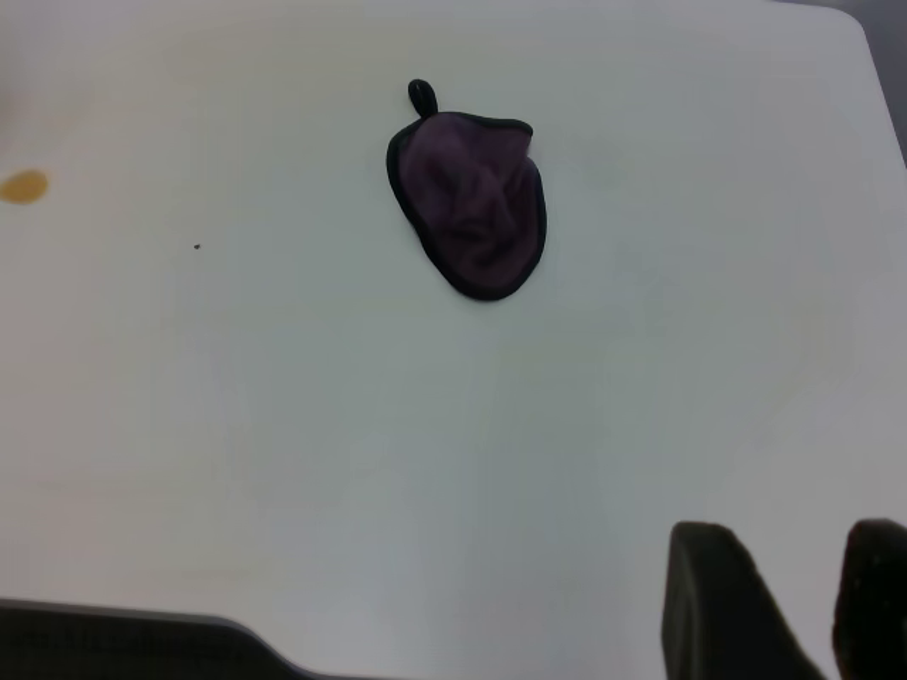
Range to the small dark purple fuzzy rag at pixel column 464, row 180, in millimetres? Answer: About 592mm
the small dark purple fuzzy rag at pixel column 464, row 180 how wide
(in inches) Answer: About 4.9in
